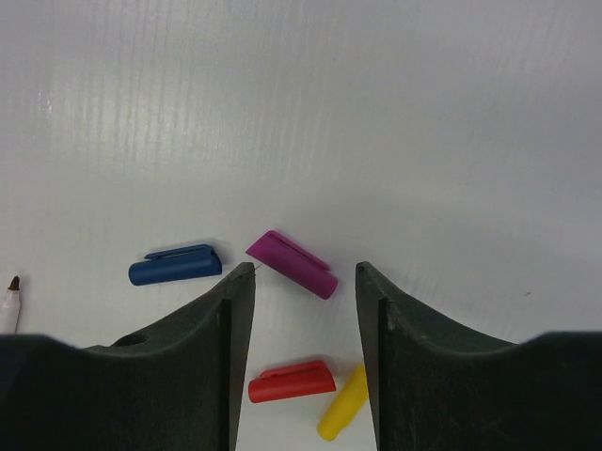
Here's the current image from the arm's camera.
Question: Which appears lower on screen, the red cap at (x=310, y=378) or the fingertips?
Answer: The red cap at (x=310, y=378) is lower in the photo.

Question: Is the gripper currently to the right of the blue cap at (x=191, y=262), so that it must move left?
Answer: yes

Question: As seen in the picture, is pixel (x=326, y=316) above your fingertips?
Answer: No.

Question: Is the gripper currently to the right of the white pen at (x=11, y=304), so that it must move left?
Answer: yes

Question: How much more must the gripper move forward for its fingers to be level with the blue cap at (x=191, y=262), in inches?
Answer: 0.4 in along the approach axis.

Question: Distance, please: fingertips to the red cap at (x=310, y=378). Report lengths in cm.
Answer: The red cap at (x=310, y=378) is 5.9 cm away.

